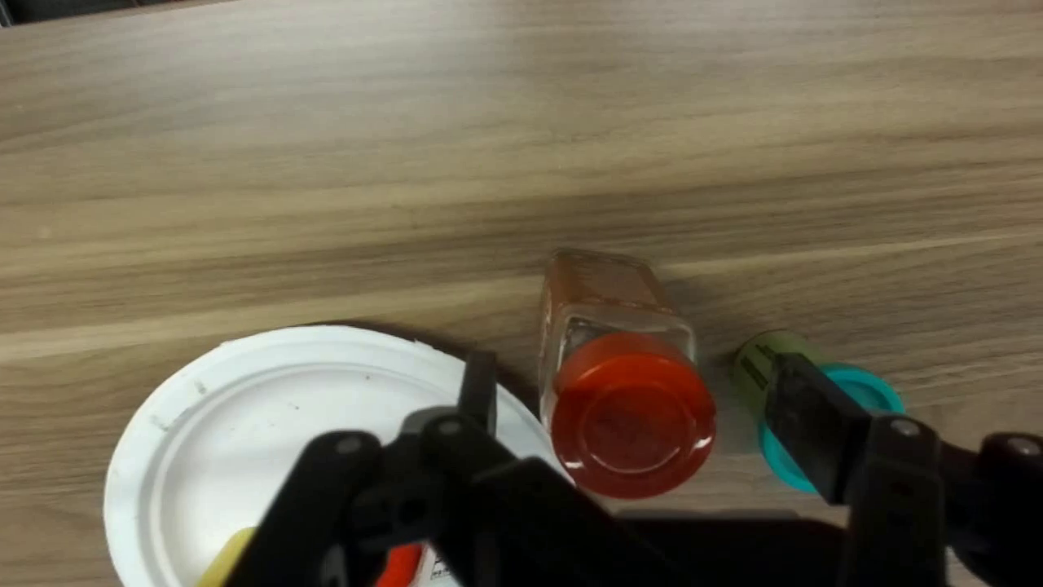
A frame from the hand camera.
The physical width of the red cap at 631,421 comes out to 4.2 centimeters.
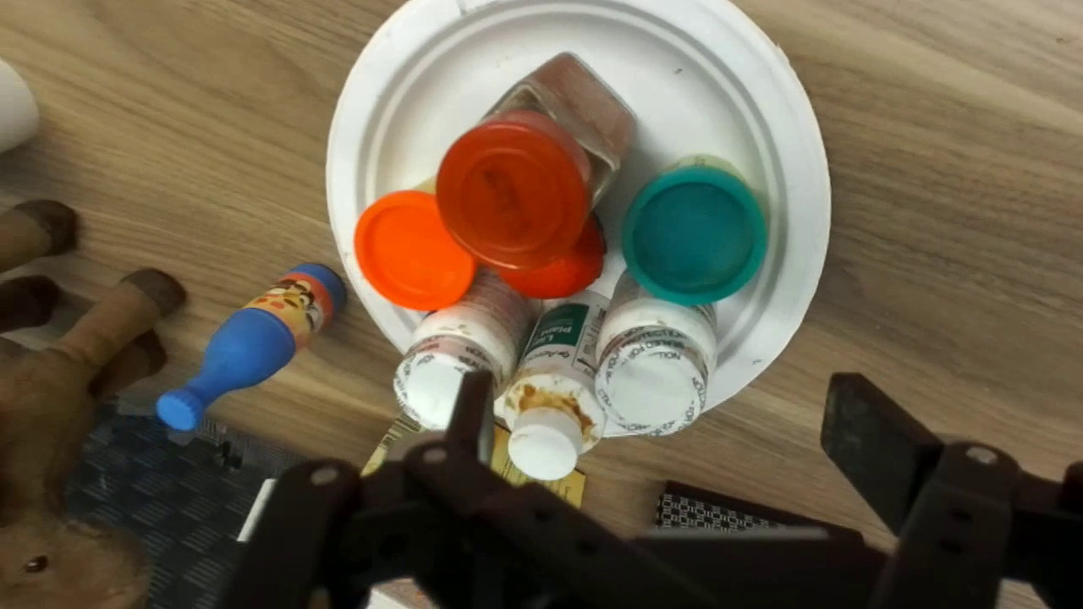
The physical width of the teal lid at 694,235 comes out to 4.9 centimeters.
